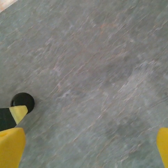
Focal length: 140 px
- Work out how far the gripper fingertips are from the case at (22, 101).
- 0.250 m
